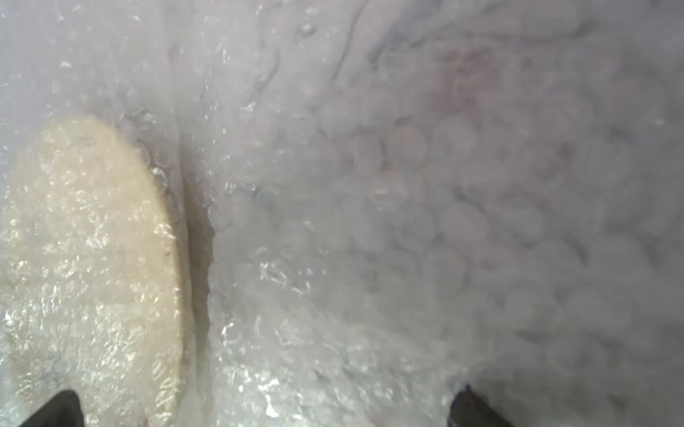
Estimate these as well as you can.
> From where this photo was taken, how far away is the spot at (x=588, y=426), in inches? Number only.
3.8
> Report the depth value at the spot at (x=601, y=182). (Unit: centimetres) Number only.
9.5
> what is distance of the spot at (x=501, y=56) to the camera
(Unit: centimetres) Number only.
10.1
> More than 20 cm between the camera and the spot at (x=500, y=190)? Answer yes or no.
No.
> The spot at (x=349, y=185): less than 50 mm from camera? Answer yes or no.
No.
